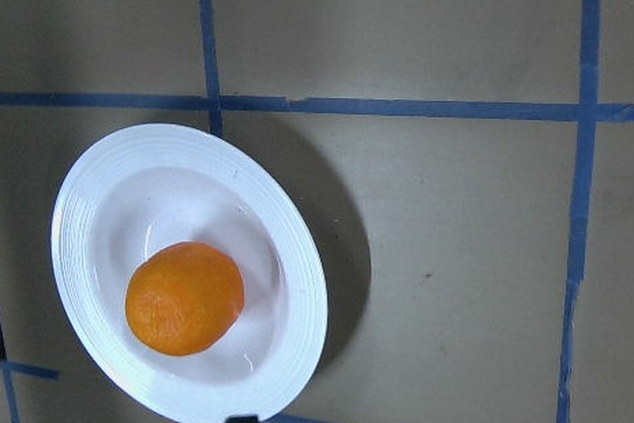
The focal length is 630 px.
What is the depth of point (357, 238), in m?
0.426
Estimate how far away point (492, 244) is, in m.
0.399
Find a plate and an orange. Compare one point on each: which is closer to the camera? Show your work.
Plate: pixel (153, 187), depth ~ 44.2 cm
Orange: pixel (184, 299), depth ~ 39.6 cm
Comparison: 39.6 < 44.2
Closer to the camera: orange
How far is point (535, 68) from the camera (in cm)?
36.5
